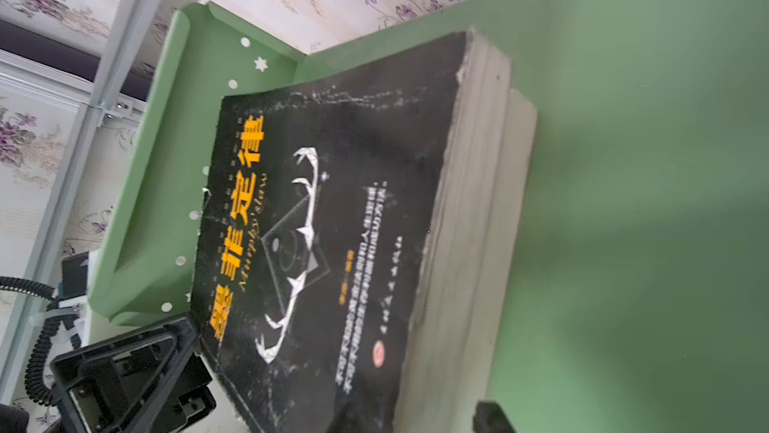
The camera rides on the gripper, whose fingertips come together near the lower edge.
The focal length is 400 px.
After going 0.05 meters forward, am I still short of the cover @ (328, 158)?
Yes
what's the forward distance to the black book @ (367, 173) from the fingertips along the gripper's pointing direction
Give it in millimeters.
63 millimeters
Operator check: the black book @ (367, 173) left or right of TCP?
Left
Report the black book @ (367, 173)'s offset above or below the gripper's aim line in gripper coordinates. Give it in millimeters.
32 millimeters up
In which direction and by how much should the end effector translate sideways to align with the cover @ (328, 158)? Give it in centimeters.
3.1 centimeters left
